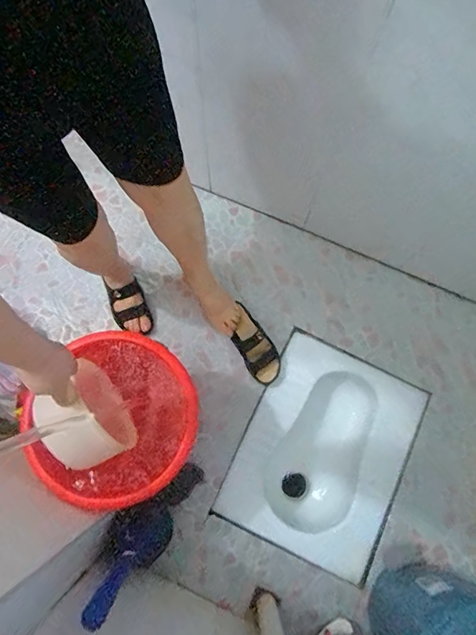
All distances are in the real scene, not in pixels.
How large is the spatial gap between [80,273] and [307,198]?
65.9 centimetres

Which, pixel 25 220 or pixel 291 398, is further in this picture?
pixel 291 398

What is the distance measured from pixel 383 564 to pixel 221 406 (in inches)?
21.59

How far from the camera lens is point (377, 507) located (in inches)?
40.80

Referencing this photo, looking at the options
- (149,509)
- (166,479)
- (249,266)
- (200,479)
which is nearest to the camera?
(166,479)

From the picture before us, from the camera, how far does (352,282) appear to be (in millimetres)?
1152

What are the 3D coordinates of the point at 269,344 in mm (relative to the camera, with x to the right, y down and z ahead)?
(83, 71, 1079)

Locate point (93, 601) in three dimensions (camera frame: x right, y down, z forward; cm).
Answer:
(-24.0, 47.3, 67.7)

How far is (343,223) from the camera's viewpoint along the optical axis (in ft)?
3.448

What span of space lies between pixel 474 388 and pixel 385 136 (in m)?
0.715

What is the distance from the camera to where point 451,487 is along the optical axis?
102.2cm

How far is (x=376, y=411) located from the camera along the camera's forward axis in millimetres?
1098

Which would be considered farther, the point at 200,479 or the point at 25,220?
the point at 200,479

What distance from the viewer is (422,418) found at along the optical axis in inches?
42.60

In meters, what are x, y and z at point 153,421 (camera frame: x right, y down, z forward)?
(-0.165, 0.204, 0.797)

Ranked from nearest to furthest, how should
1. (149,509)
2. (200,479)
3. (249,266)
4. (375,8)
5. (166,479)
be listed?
(375,8) < (166,479) < (149,509) < (200,479) < (249,266)

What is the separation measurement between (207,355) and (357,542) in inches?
23.54

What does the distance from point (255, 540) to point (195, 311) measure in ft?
1.972

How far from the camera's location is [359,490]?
1060 millimetres

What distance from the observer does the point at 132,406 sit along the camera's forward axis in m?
0.812

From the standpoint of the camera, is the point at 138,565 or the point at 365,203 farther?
the point at 365,203

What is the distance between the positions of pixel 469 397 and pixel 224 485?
0.681 m

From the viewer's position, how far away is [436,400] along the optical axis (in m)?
1.085
